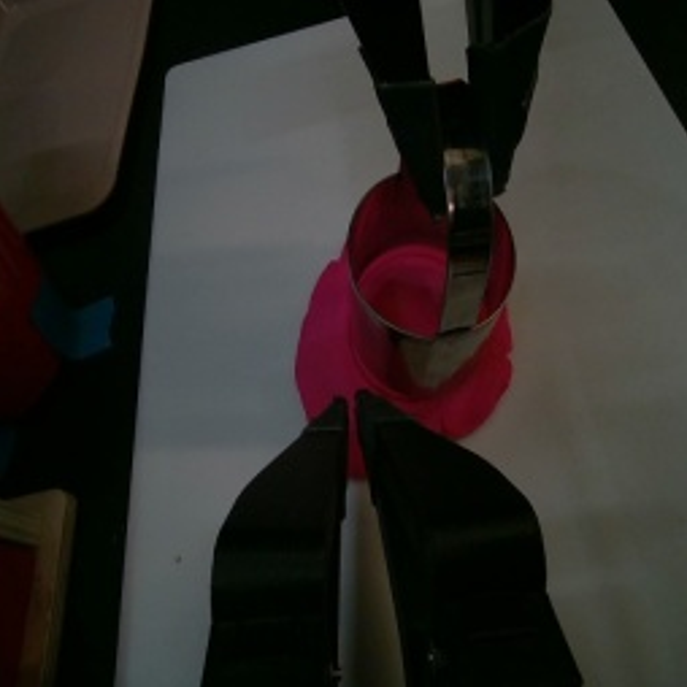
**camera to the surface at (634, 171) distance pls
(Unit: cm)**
About 18.9 cm

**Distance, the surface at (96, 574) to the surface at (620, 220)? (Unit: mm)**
About 239 mm

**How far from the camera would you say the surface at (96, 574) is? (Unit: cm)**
About 15.8 cm

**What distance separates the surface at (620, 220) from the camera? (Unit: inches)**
About 7.1 in

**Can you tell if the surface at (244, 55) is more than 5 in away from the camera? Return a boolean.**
True

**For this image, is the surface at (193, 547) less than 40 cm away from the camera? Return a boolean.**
True

